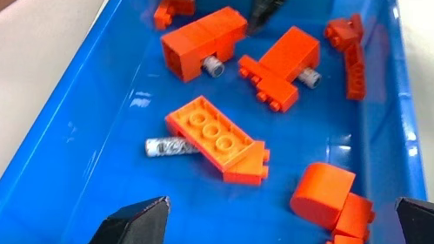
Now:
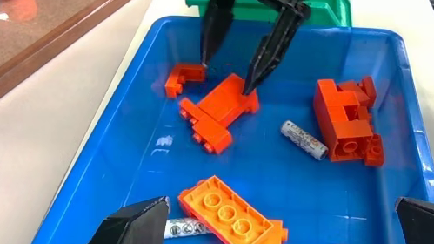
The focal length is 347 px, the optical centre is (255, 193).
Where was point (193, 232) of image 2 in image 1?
[179, 150]
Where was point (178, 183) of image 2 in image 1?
[165, 107]
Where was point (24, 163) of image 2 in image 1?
[11, 86]
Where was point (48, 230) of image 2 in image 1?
[37, 132]
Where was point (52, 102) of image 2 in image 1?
[38, 29]
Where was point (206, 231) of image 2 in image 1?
[192, 150]
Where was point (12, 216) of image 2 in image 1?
[1, 135]
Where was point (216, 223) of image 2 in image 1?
[200, 139]
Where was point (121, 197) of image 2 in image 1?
[109, 117]
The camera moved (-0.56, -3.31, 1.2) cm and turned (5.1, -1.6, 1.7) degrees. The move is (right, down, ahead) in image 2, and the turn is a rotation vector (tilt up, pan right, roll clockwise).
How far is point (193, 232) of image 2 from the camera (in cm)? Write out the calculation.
Same point in image 1: (179, 150)
Lens distortion: small
Without the rotation = (179, 150) rotated by (-5.1, 1.6, -1.7) degrees = (189, 183)
Disparity in y = 183 − 232 = -49 px
Pixels from centre = 183 − 193 = -10 px
Depth = (focal length × move down − pixels from centre × move ahead) ÷ disparity = (347 × (-3.31) − (-10) × 1.2) ÷ (-49) = (-1148.57 − (-12)) ÷ (-49) = -1136.57 ÷ (-49) = 23.2 cm
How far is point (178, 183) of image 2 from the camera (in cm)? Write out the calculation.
Same point in image 1: (165, 107)
Lens distortion: small
Without the rotation = (165, 107) rotated by (-5.1, 1.6, -1.7) degrees = (175, 142)
Disparity in y = 142 − 183 = -41 px
Pixels from centre = 142 − 193 = -51 px
Depth = (focal length × move down − pixels from centre × move ahead) ÷ disparity = (347 × (-3.31) − (-51) × 1.2) ÷ (-41) = (-1148.57 − (-61.2)) ÷ (-41) = -1087.37 ÷ (-41) = 26.5 cm
